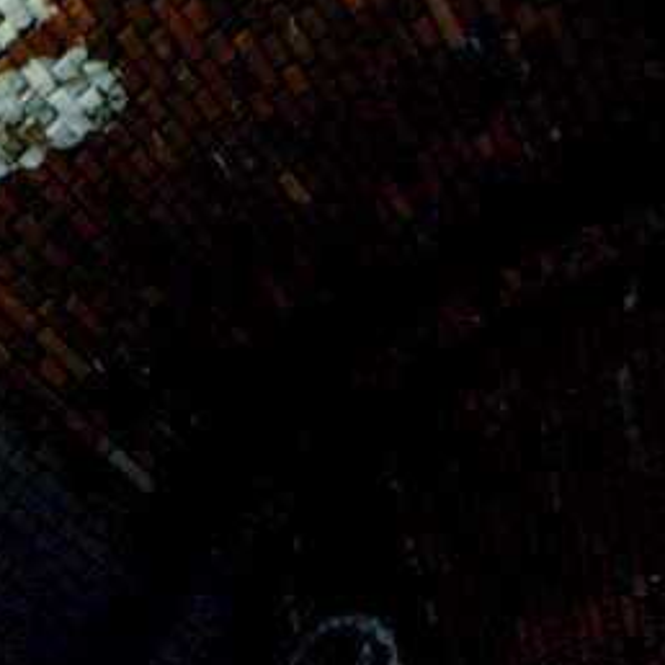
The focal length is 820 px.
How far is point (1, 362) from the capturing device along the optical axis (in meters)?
3.20

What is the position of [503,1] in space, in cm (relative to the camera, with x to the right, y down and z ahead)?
(67, -135, 353)

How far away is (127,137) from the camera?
11.2ft

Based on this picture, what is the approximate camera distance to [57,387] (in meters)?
3.39

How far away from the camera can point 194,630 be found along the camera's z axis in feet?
12.3

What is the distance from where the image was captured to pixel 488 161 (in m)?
4.04

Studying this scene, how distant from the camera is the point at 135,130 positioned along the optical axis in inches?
135

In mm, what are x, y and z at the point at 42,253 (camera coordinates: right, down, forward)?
(-1212, -321, 3285)

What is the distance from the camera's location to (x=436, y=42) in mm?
3646

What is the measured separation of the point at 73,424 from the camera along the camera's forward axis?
3457mm

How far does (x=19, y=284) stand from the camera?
323 cm
